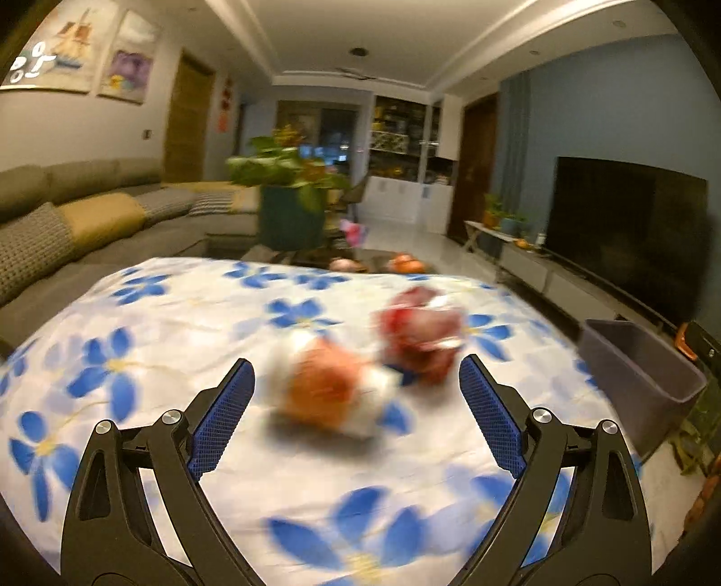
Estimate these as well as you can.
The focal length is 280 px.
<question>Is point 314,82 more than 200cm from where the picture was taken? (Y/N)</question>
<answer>Y.</answer>
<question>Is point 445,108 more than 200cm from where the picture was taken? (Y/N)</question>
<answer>Y.</answer>
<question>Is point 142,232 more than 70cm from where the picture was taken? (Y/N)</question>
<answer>Y.</answer>
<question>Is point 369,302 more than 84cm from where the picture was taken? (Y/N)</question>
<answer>N.</answer>
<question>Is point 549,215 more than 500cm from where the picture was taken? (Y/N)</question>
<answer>N.</answer>
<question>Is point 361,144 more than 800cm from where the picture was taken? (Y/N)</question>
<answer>N.</answer>
